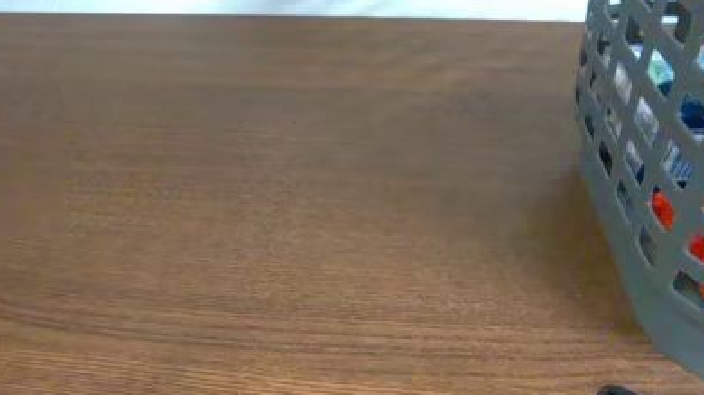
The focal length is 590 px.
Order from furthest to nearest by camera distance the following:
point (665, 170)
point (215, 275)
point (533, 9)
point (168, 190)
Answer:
point (533, 9), point (168, 190), point (215, 275), point (665, 170)

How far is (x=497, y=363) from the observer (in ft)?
0.93

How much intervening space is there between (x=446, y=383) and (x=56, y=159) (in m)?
0.31

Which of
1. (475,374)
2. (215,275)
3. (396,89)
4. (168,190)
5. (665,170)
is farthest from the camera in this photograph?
(396,89)

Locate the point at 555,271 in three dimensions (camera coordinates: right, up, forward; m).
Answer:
(0.111, -0.041, 0.333)

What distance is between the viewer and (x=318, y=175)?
0.40m

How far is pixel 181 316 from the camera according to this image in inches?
11.77

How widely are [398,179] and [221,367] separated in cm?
17.8

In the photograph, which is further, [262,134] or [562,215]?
[262,134]

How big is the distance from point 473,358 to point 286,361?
0.09 meters

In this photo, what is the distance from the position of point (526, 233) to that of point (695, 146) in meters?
0.13

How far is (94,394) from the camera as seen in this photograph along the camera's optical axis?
26.2cm

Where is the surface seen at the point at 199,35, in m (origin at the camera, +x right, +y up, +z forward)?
(-0.152, 0.160, 0.574)

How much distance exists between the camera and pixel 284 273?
1.068ft

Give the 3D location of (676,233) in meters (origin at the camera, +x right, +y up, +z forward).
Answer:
(0.133, -0.015, 0.253)

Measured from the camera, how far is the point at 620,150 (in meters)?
0.31

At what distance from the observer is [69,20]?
1.977ft

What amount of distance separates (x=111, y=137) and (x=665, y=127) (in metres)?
0.36

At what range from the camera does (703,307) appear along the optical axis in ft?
0.84

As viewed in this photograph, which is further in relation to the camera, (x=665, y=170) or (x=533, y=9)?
(x=533, y=9)

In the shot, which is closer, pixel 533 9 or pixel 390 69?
pixel 390 69

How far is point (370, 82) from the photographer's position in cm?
49.9

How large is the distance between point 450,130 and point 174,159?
0.20m
